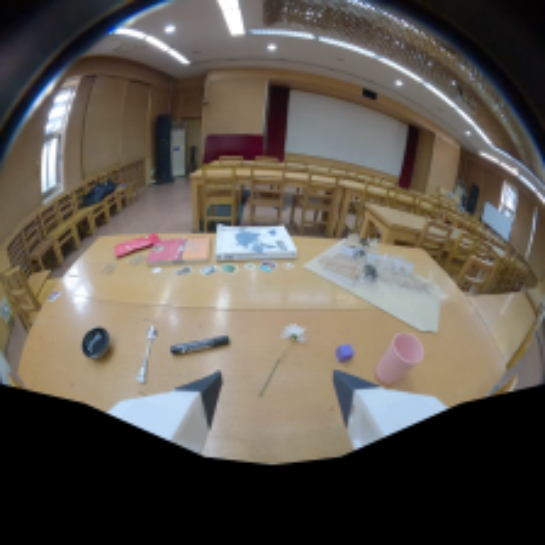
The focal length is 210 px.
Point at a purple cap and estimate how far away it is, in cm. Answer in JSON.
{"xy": [346, 354], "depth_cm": 41.8}
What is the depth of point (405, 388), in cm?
36.4
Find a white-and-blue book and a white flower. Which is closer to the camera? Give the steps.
White-and-blue book: pixel (256, 242), depth ≈ 77.0 cm
White flower: pixel (290, 334), depth ≈ 47.3 cm
Compare the depths: 47.3 < 77.0
Answer: white flower
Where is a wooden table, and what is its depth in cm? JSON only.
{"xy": [110, 305], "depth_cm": 47.9}
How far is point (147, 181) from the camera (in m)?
4.616
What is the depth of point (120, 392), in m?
0.294
